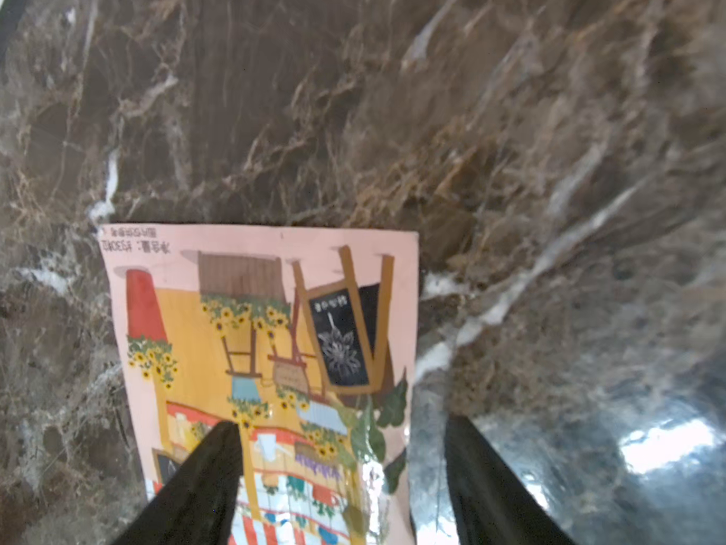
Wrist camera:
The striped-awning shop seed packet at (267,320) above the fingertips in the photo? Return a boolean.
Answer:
True
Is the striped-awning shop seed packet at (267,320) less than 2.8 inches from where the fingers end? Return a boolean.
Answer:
True
